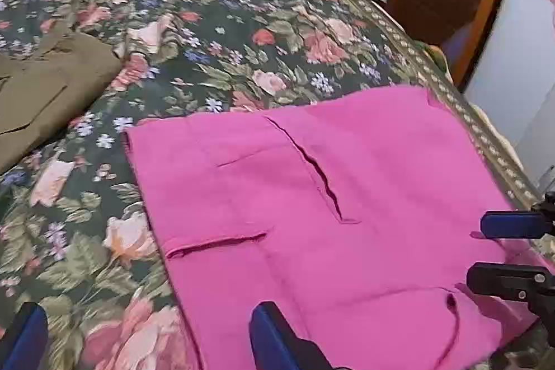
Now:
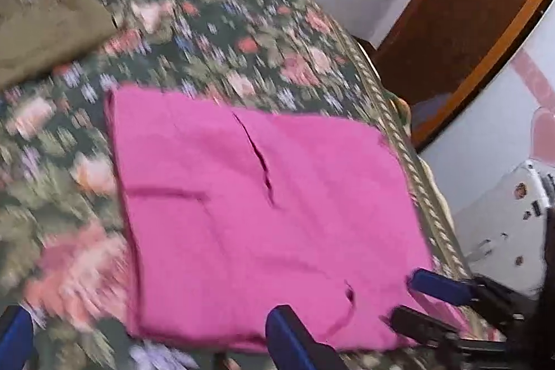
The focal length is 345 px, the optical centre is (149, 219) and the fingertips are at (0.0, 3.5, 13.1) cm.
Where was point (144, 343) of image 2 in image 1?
out of view
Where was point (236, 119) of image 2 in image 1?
[274, 124]
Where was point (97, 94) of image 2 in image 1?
[113, 139]
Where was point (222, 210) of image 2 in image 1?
[283, 245]
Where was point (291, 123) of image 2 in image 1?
[334, 109]
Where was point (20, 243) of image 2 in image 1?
[60, 335]
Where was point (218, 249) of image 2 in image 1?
[289, 299]
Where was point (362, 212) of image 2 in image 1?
[435, 190]
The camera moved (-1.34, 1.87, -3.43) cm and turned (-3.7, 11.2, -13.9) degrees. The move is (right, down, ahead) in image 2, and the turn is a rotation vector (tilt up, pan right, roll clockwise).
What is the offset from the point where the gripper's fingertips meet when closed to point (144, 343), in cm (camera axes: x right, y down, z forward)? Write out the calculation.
In image 1: out of view, so can't triangulate
Estimated depth ≈ 15.4 cm
Right of the camera ≈ -0.2 cm
Down from the camera ≈ 5.8 cm
Offset = (right, down, depth) − fingertips = (-0.2, 5.8, 15.4) − (0.0, 3.5, 13.1) = (-0.2, 2.3, 2.3) cm
Between the fingers? no
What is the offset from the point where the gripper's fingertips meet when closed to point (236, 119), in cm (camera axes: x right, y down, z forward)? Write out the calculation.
In image 1: (274, 124)
Lens distortion: too large to triangulate
Estimated depth ≈ 25.8 cm
Right of the camera ≈ 6.9 cm
Down from the camera ≈ -7.9 cm
Offset = (right, down, depth) − fingertips = (6.9, -7.9, 25.8) − (0.0, 3.5, 13.1) = (6.9, -11.4, 12.7) cm
Between the fingers? no
